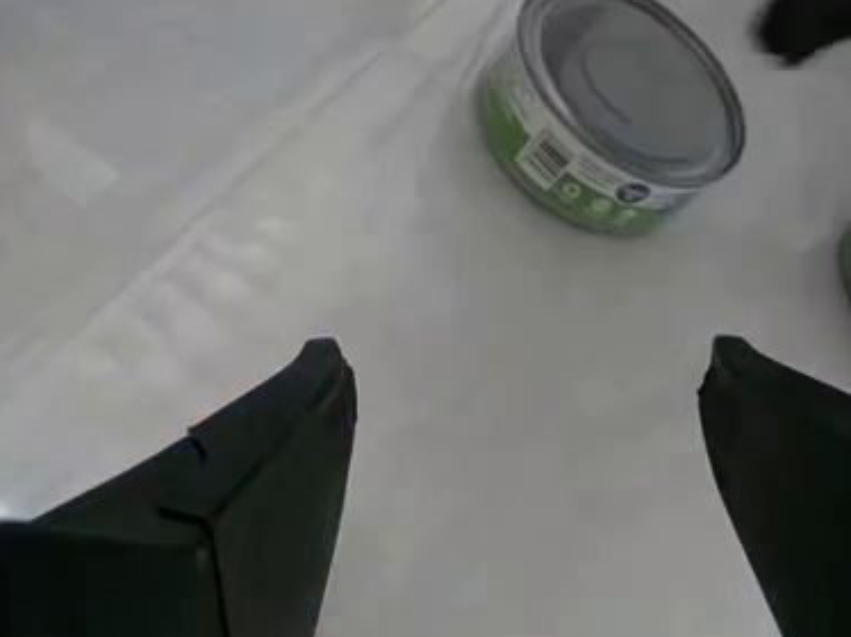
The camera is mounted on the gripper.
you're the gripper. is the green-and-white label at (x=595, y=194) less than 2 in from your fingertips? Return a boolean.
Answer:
false
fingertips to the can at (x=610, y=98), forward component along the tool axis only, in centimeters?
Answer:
13.1
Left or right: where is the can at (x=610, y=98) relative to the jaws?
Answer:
right
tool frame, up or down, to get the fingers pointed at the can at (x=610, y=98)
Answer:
up
